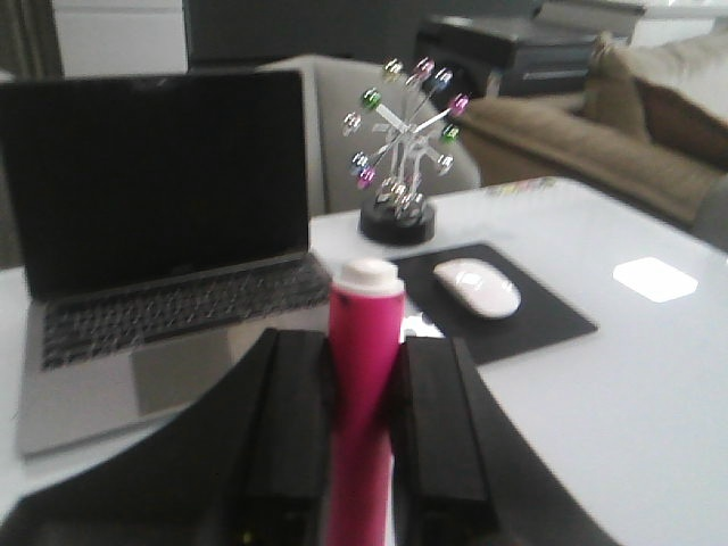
* **point (316,141) observed depth (cm):** 98.9
* **real distance point (545,66) to point (601,168) (cm):** 66.1
* **point (245,259) z distance from camera (cm):** 65.7
* **point (601,258) compared to point (538,332), nearer:** point (538,332)
* **depth to point (545,66) (cm):** 188.2
